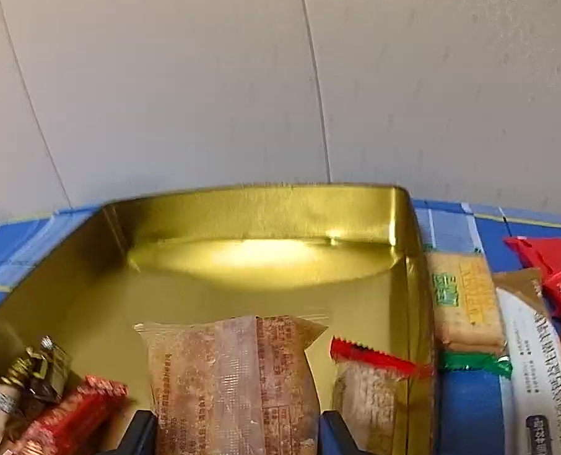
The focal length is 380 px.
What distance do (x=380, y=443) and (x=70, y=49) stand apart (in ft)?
1.715

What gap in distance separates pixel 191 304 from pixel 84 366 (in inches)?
3.58

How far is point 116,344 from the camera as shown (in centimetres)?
24.3

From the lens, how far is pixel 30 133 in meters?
0.479

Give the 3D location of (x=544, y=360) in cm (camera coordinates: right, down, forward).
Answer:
(15.0, 6.2, 16.6)

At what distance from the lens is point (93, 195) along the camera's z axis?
1.695ft

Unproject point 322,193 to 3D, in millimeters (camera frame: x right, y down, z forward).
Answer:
(33, -27, 300)

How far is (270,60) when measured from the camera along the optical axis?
1.243 ft

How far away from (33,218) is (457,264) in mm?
582

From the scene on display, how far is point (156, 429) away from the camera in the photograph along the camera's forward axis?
3.91 inches

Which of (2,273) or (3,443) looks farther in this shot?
(2,273)

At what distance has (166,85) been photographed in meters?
0.413

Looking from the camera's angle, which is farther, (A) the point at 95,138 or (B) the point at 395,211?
(A) the point at 95,138

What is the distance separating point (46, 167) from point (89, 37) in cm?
22.5

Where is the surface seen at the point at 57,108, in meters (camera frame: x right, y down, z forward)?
(-0.299, -0.185, 0.452)

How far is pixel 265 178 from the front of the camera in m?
0.450

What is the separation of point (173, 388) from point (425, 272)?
0.137 metres

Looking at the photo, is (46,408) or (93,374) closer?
(46,408)

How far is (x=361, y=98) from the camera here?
377 millimetres

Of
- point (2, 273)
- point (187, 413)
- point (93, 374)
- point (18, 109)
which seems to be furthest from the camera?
point (18, 109)

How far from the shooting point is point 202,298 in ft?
0.905

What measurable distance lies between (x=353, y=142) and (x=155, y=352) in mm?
336

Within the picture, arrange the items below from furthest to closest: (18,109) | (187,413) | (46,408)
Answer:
(18,109) > (46,408) > (187,413)
